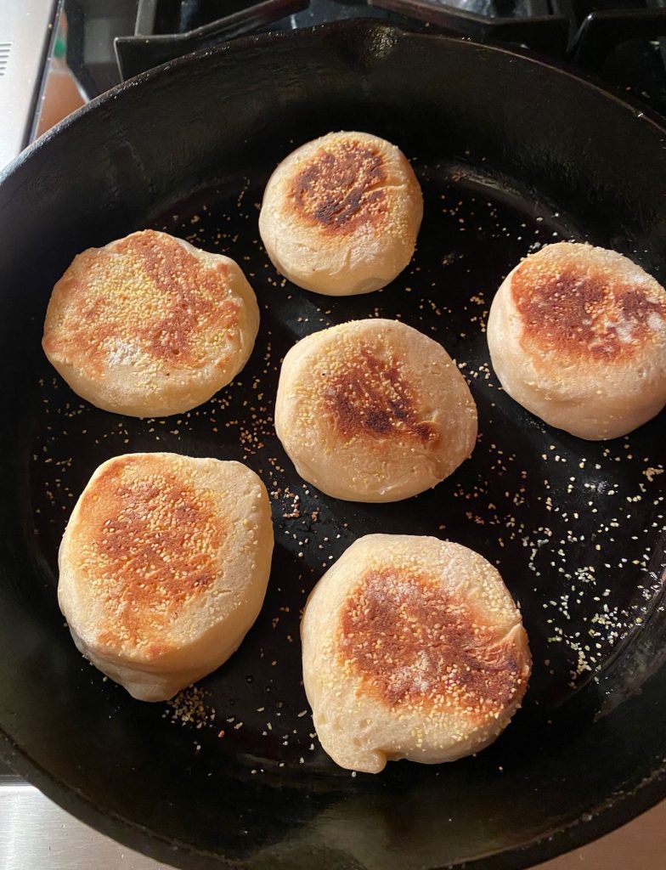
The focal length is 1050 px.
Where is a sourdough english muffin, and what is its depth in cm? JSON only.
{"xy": [164, 568], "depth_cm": 37.4}
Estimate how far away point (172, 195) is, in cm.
46.3
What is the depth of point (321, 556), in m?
0.403
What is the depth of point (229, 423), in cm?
42.3
